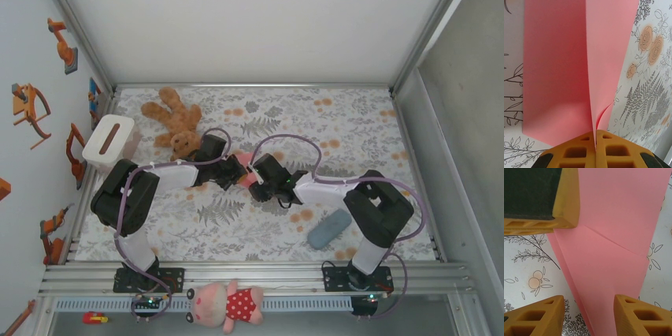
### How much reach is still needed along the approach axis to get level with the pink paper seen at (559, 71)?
1.7 cm

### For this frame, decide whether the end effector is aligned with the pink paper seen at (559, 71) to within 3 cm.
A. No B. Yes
A.

